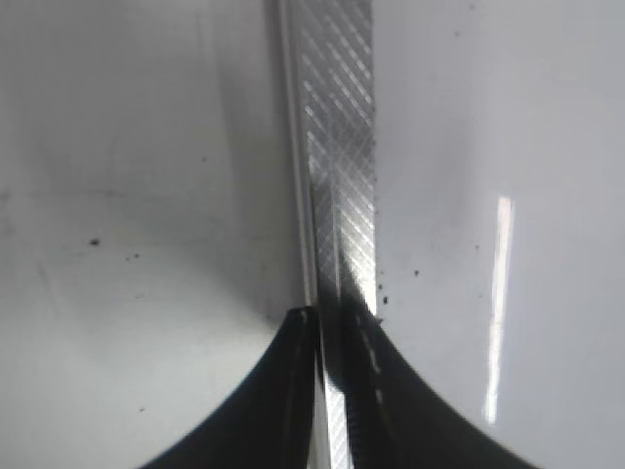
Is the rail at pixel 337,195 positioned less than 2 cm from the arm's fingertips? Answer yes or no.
No.
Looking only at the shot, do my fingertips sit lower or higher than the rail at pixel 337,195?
Lower.
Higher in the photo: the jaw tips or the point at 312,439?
The jaw tips.
